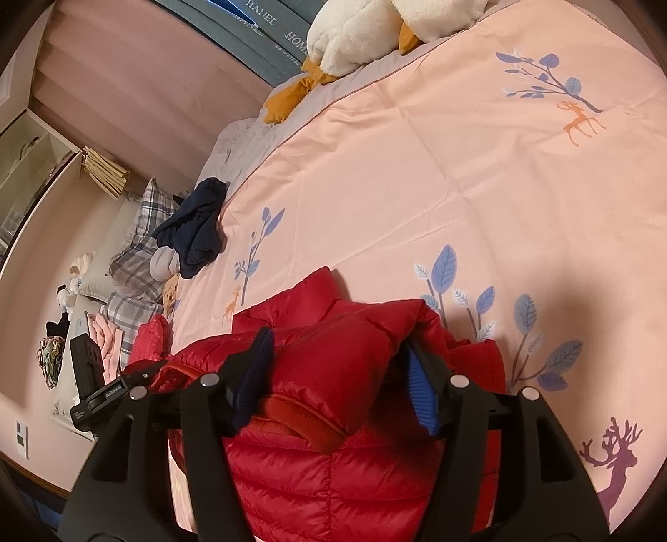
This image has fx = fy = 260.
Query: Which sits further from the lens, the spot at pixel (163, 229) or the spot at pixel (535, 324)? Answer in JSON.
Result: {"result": "spot at pixel (163, 229)"}
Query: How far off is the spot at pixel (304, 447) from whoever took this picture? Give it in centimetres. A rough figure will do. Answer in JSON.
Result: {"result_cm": 14}
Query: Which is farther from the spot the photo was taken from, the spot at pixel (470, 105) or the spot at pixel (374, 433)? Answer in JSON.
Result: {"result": "spot at pixel (470, 105)"}
